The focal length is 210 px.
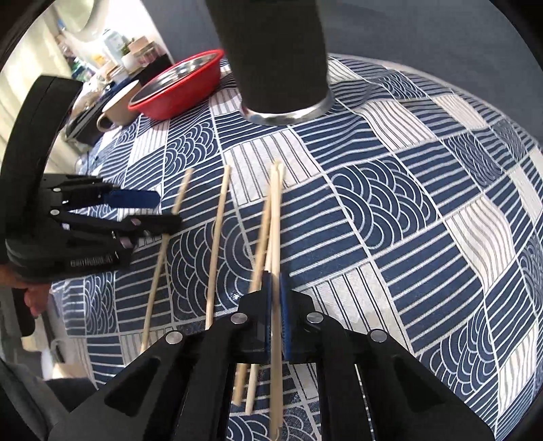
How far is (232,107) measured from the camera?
0.801 ft

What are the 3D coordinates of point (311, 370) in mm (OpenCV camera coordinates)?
(25, 89, 104)

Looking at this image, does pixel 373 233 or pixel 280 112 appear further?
pixel 280 112

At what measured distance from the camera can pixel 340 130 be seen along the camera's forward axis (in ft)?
0.602

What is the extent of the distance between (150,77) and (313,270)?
64.0cm

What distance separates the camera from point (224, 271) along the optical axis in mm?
146

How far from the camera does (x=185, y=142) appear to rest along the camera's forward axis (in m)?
0.228

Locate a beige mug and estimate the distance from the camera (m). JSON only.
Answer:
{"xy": [119, 105], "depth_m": 0.278}

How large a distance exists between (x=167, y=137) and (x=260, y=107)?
14.4 centimetres

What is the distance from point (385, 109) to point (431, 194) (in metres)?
0.120

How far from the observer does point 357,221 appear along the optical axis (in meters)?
0.140

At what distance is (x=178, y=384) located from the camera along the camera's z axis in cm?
5.1

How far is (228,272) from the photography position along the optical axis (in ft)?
0.476

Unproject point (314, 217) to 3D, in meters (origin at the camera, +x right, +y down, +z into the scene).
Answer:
(0.031, -0.006, 0.149)

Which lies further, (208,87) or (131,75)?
(131,75)

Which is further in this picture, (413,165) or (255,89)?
(255,89)

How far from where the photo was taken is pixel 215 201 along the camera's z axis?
176 mm

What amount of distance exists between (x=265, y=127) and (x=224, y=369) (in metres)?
0.217
